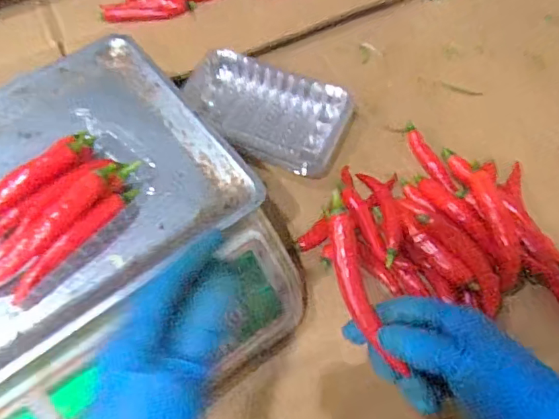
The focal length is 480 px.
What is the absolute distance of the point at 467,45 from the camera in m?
0.614

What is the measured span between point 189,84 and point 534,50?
43.1 centimetres

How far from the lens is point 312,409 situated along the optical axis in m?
0.417

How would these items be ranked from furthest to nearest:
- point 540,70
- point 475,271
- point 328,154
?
1. point 540,70
2. point 328,154
3. point 475,271

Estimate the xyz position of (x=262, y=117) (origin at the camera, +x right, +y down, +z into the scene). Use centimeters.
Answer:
(-2.0, -10.6, 55.6)

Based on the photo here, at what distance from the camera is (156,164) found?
0.411m

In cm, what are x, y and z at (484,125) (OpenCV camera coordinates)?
(23.4, -9.7, 56.2)

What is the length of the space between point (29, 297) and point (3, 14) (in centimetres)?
49.2

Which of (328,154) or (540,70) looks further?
(540,70)

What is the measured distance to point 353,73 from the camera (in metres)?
0.602

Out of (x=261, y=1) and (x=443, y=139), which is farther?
(x=261, y=1)

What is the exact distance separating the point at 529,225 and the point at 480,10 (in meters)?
0.324

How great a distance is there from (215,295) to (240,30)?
37.3 cm

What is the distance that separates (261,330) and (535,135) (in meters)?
0.384

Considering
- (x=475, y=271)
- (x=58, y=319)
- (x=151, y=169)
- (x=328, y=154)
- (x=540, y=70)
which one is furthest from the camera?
(x=540, y=70)

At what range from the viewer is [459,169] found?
0.494 meters

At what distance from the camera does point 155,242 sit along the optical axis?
0.382 metres

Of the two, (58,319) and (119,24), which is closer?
(58,319)

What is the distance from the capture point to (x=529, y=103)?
57.8 cm

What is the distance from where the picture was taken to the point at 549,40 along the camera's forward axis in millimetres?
619

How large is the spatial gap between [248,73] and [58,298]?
1.129 feet

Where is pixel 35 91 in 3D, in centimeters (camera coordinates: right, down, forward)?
(-22.9, -11.0, 44.1)

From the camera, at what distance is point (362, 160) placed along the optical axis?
551 millimetres
